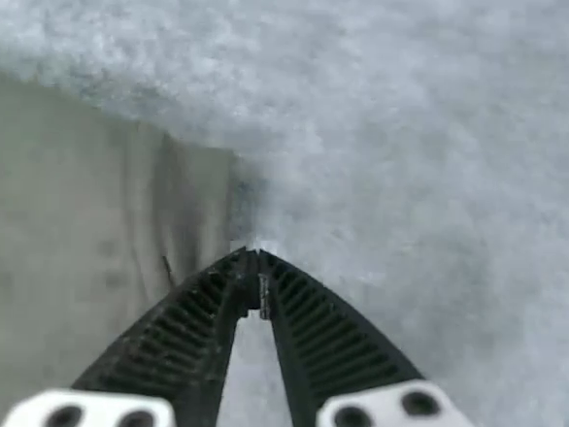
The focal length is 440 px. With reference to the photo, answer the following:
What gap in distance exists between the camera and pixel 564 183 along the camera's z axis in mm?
156

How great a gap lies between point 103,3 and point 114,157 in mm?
42

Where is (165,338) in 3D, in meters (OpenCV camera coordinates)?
(-0.025, 0.026, 0.094)

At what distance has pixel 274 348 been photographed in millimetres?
161

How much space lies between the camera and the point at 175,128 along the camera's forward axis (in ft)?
0.431

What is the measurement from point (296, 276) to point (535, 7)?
113 mm

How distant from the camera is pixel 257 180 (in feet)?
0.460

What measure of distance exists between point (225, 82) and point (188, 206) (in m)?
0.039

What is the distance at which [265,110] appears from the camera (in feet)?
0.441

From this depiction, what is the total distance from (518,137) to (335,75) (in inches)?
2.65

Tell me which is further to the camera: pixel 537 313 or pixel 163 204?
pixel 537 313

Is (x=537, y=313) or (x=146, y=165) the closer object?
(x=146, y=165)

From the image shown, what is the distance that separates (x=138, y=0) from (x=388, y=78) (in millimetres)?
77

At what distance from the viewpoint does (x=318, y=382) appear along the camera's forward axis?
0.086 metres

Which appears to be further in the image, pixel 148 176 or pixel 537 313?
pixel 537 313

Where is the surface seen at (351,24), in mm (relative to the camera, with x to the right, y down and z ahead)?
(20, -57, 131)

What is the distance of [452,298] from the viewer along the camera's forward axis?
0.165m

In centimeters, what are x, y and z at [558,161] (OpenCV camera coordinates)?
(9.6, -1.8, 15.4)

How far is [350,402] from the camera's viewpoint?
0.077 m

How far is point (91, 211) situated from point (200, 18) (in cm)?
6.5

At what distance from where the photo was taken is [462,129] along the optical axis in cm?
14.6
